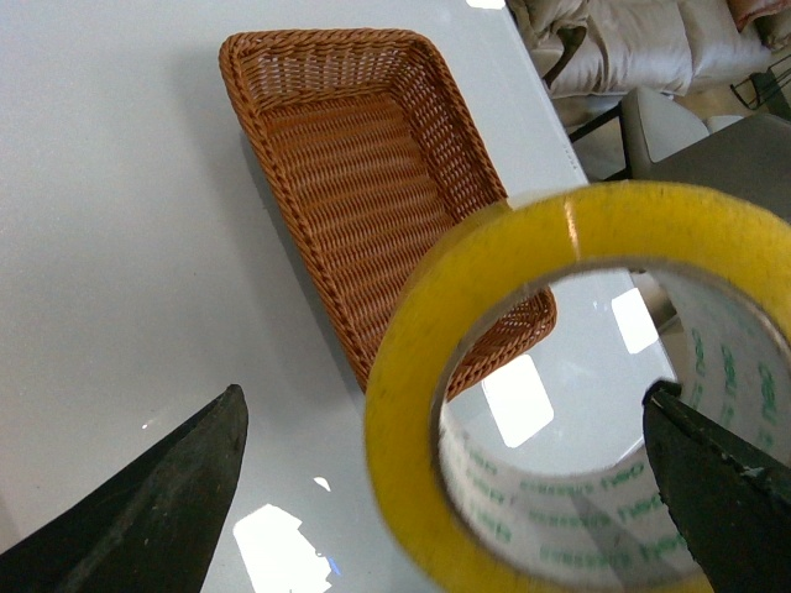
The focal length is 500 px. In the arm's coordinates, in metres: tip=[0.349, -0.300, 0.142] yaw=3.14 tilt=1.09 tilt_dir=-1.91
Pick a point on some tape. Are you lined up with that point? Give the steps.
Tape: at (487, 525)
Where the gripper would land if it went straight down: (407, 417)
Offset right in the image: about 0.029 m
Offset up in the image: about -0.021 m
Image right, in the arm's axes = (cos(yaw), sin(yaw)) = (cos(3.14), sin(3.14)) = (-1.000, 0.002)
Image up, in the arm's axes = (-sin(yaw), cos(yaw)) = (-0.002, -1.000)
Move = offset right * image right + offset up * image up = 0.029 * (-1.000, 0.002) + (-0.021) * (-0.002, -1.000) = (-0.029, 0.021) m
Goal = tip + move = (0.349, -0.300) + (-0.029, 0.021) = (0.320, -0.279) m
Distance to move = sqrt((-0.029)^2 + 0.021^2) = 0.036 m
Lined up (within 0.02 m)? 0.036 >= 0.02, so no
